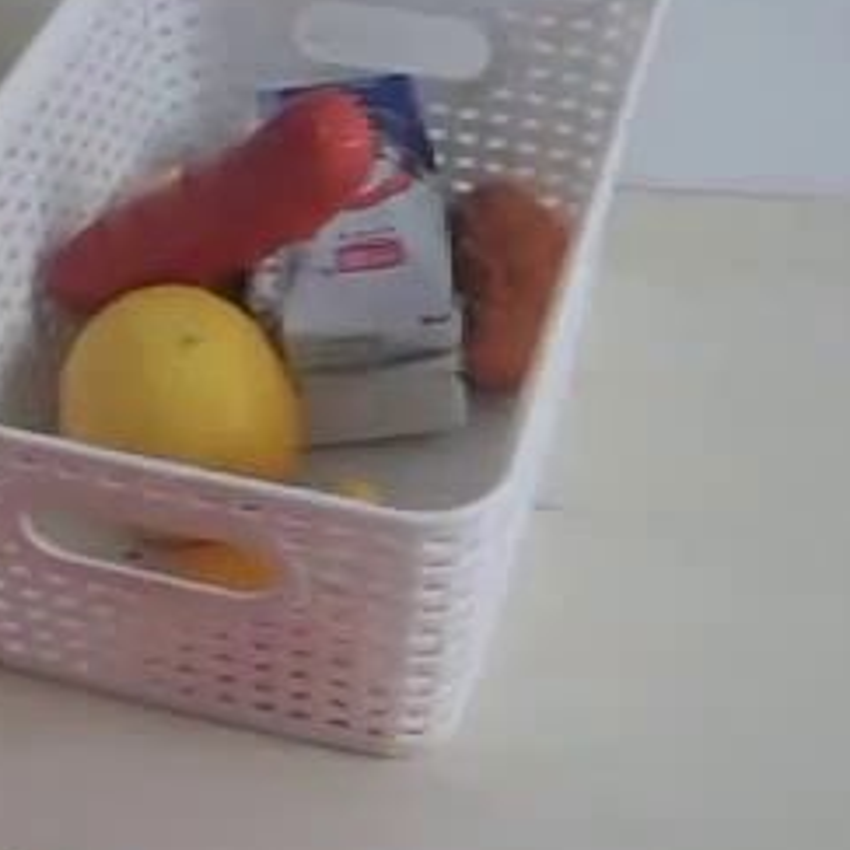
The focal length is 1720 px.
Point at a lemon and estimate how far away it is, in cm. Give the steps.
Location: (176, 379)
Endpoints: (71, 351), (293, 396)
Apparent size = √((293 − 71)² + (396 − 351)²) = 227 px
Real size ≈ 5.4 cm
Distance = focal length × real size ÷ apparent size = 1720 × 5.4 ÷ 227 = 40.9 cm
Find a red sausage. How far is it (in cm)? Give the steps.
Location: (208, 225)
Endpoints: (187, 168), (247, 267)
Apparent size = √((247 − 187)² + (267 − 168)²) = 116 px
Real size ≈ 2.8 cm
Distance = focal length × real size ÷ apparent size = 1720 × 2.8 ÷ 116 = 41.5 cm
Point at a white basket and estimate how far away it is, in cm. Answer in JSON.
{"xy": [208, 5], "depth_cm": 49.0}
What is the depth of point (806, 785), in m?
0.381
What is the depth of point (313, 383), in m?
0.429
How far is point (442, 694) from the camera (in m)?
0.372
